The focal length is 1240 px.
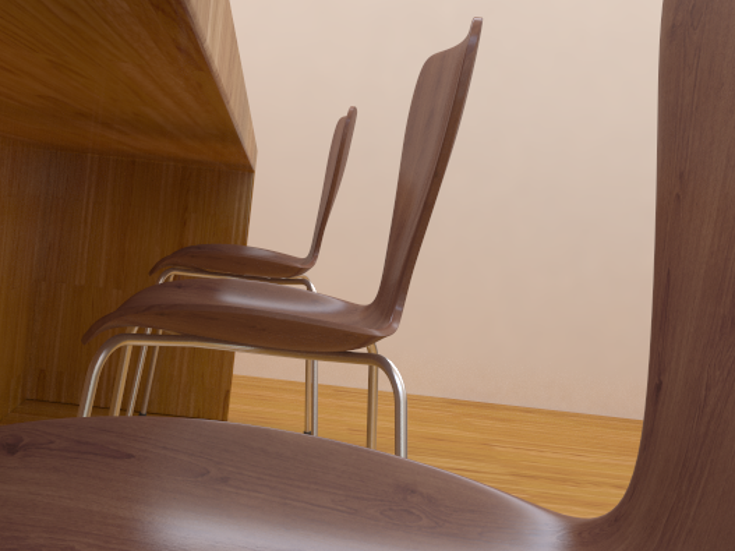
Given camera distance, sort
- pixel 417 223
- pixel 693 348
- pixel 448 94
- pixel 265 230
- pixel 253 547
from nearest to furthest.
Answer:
pixel 693 348 → pixel 253 547 → pixel 417 223 → pixel 448 94 → pixel 265 230

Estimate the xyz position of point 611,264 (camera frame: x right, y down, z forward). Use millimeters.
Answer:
(678, -31, 3553)

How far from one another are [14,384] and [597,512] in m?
1.19

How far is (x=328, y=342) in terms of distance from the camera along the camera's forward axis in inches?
45.6

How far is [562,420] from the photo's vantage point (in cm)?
339

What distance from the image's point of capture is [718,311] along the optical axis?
1.33ft

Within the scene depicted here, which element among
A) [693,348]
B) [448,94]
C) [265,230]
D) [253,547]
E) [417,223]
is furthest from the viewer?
[265,230]

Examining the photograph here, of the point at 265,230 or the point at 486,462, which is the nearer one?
the point at 486,462

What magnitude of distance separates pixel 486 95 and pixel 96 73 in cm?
286

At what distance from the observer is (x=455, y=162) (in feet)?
11.5

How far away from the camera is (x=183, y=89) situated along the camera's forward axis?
76 centimetres

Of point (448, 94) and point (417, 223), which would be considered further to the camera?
point (448, 94)

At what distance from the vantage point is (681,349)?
424mm

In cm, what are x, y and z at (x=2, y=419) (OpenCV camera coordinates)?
(-74, 29, 244)

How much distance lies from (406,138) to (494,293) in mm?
2088

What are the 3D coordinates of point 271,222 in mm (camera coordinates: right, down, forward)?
(-271, -149, 3468)

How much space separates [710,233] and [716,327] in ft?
0.13

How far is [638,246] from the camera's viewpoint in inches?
140

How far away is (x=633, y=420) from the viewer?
356cm

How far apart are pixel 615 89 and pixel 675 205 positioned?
315 centimetres

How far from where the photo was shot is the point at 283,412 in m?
2.95

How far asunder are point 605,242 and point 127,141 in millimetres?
2084
